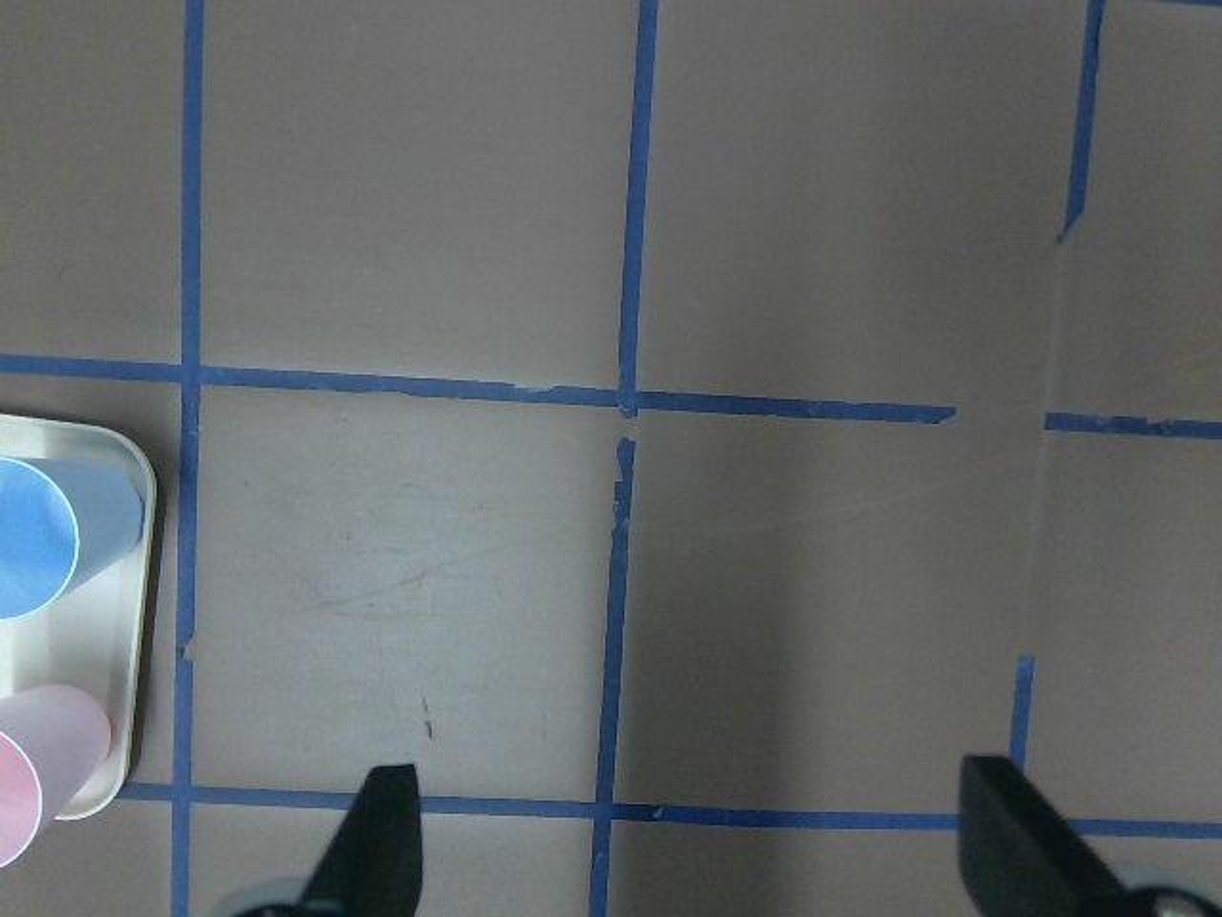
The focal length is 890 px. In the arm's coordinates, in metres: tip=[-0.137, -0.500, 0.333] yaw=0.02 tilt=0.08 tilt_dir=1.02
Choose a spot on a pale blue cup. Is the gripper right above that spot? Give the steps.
Pale blue cup: pixel (79, 530)
Spot straight below the gripper: (617, 536)
Gap right in the picture ≈ -0.250 m
Gap up in the picture ≈ 0.021 m
Picture right, in the arm's axes = (cos(yaw), sin(yaw)) = (cos(0.02), sin(0.02)) = (1.000, 0.020)
Picture up, in the arm's axes = (-sin(yaw), cos(yaw)) = (-0.020, 1.000)
Move = gap right × picture right + gap up × picture up = -0.250 × (1.000, 0.020) + 0.021 × (-0.020, 1.000) = (-0.250, 0.016) m
New position = tip + move = (-0.137, -0.500) + (-0.250, 0.016) = (-0.387, -0.484) m
Distance to move = √((-0.250)² + 0.016²) = 0.251 m
Lined up (within 0.02 m)? 0.251 ≥ 0.02, so no
